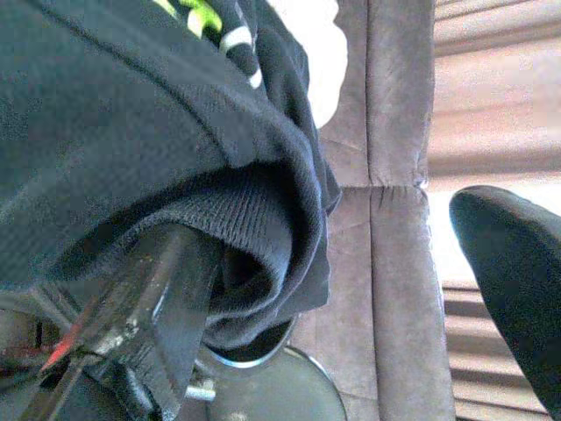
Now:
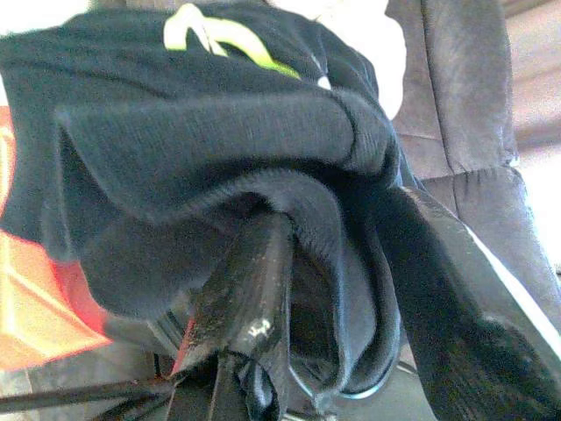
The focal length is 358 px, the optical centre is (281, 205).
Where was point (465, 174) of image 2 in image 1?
[382, 188]
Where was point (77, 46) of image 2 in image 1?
out of view
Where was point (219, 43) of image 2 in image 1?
out of view
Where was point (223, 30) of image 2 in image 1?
out of view
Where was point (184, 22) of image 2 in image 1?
out of view
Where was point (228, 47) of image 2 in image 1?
out of view
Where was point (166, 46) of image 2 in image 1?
out of view
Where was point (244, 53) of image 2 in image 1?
out of view
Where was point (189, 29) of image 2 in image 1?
out of view
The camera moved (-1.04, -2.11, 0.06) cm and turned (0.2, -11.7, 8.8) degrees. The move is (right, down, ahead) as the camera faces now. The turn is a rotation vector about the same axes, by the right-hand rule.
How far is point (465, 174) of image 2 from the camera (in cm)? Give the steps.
Match in image 1: (382, 188)
Lens distortion: small
Corrected for the turn = (382, 188) rotated by (-0.2, 11.7, -8.8) degrees = (462, 165)
Disparity in y = 165 − 174 = -9 px, too small to triangulate
Depth ≈ 92.7 cm
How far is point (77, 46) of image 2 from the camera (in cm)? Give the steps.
Match in image 1: out of view, so can't triangulate
Depth ≈ 10.7 cm
